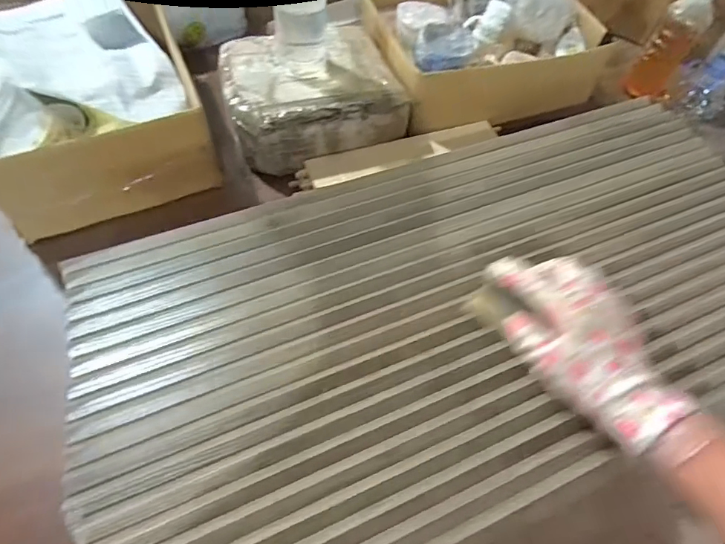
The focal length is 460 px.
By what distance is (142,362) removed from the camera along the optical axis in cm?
38.9

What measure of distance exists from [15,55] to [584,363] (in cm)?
67.5

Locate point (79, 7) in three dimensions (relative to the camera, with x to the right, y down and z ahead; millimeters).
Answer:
(-389, -362, 625)

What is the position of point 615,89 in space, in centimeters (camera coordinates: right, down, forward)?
(43.0, -31.0, 77.5)

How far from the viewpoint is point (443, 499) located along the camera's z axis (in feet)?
1.129

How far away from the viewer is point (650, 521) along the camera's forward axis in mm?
406

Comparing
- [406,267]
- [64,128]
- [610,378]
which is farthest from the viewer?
[64,128]

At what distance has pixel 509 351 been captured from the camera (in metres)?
0.383

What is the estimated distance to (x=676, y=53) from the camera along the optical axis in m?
0.701

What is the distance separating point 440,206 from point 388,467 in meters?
0.275

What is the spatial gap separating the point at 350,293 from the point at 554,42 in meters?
0.524

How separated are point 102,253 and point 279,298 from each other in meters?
0.199

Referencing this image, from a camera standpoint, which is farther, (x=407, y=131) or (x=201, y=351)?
(x=407, y=131)

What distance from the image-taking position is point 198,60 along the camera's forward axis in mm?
743

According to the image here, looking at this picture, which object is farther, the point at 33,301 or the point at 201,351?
the point at 33,301

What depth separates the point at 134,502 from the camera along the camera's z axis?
331 millimetres

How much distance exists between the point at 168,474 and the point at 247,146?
405mm

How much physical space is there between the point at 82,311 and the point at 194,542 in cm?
22.2

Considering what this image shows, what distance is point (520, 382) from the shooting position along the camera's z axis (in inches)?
14.44

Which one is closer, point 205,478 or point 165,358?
point 205,478

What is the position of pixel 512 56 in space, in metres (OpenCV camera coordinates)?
(0.222, -0.317, 0.672)

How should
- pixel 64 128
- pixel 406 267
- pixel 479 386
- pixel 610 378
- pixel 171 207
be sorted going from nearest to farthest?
pixel 610 378
pixel 479 386
pixel 406 267
pixel 64 128
pixel 171 207

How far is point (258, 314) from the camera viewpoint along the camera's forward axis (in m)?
0.413
